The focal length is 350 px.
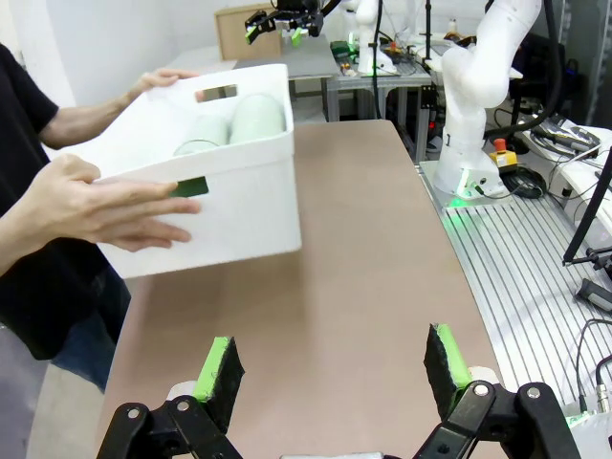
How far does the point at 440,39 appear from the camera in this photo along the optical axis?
2.450m

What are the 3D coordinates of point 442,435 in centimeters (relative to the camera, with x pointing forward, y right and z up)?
(7.2, 3.3, -5.0)

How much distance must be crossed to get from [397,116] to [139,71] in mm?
2067

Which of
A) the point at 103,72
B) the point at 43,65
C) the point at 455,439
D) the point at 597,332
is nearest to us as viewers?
the point at 455,439

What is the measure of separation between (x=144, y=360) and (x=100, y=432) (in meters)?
0.145

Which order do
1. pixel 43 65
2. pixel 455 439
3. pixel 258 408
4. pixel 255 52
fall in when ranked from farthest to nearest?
pixel 255 52, pixel 43 65, pixel 258 408, pixel 455 439

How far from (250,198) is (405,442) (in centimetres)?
35.8

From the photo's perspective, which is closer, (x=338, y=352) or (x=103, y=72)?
(x=338, y=352)

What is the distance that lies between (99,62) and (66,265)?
1.873m

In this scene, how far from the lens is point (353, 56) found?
7.100 feet

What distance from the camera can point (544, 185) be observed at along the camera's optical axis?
940mm

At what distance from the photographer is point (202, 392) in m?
0.099

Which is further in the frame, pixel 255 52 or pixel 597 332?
pixel 255 52

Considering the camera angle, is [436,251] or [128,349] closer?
[128,349]

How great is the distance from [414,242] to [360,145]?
38.1 centimetres

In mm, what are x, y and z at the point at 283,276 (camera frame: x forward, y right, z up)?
(599, -43, -69)

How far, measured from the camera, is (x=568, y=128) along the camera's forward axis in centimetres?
100.4

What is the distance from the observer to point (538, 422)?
2.71 inches

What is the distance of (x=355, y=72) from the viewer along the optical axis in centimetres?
193.3

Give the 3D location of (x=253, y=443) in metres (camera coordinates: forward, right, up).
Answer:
(0.393, -0.071, -0.269)

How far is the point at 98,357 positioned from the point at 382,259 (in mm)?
640

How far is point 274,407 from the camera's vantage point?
0.429 metres

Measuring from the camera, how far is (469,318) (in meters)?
0.500
